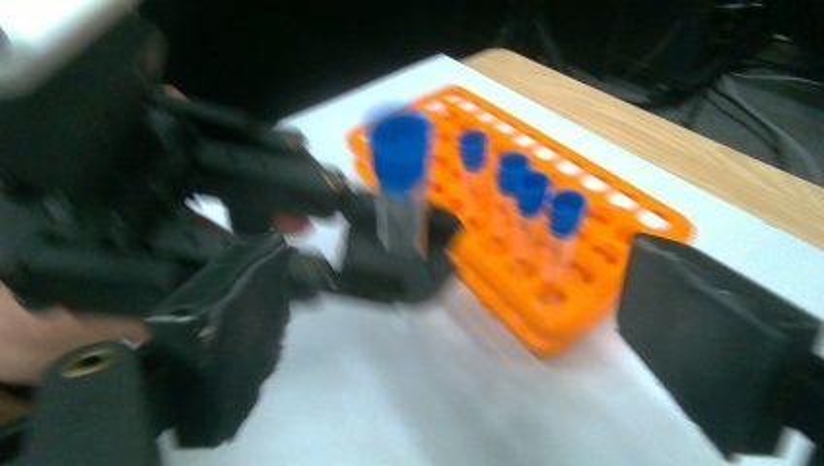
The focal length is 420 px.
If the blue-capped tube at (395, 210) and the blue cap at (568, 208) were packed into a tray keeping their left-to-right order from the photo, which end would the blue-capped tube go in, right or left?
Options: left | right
left
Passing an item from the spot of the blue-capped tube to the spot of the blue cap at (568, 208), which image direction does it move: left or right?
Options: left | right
right
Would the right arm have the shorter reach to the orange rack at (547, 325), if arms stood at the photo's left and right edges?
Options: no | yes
yes
